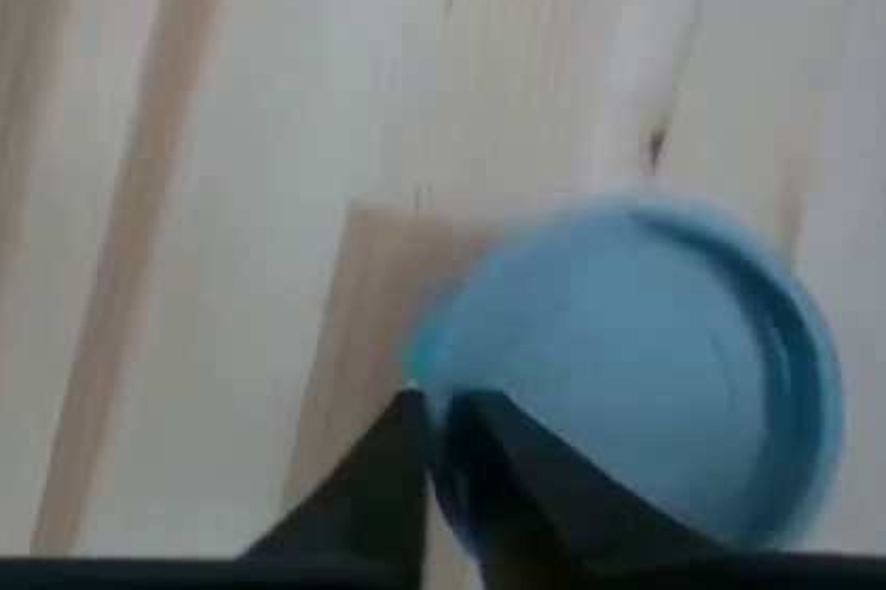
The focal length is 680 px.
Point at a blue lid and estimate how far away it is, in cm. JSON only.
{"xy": [645, 379], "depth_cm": 11.0}
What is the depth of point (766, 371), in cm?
11.3
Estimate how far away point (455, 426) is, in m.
0.105
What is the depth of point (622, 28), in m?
0.124
